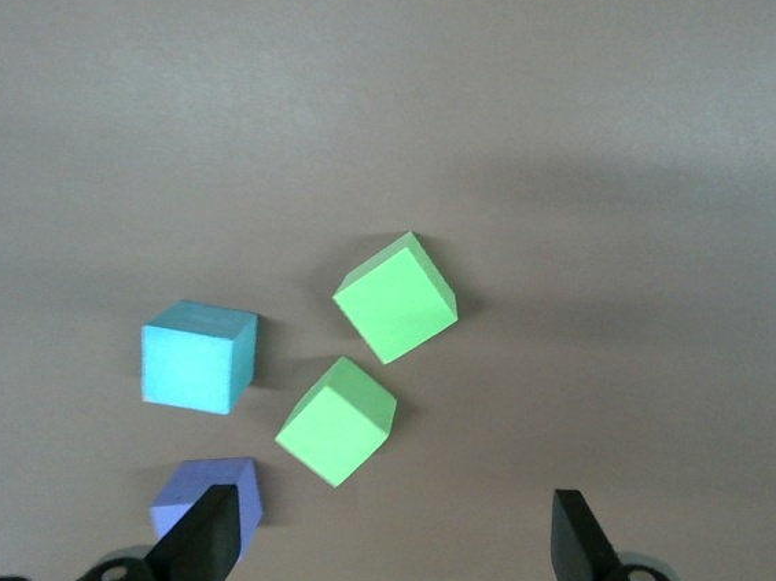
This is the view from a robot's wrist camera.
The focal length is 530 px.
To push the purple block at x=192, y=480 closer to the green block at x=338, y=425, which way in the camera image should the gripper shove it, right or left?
right
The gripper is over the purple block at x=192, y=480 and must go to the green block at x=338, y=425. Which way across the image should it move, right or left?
right
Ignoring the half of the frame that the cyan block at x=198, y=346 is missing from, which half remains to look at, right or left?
left
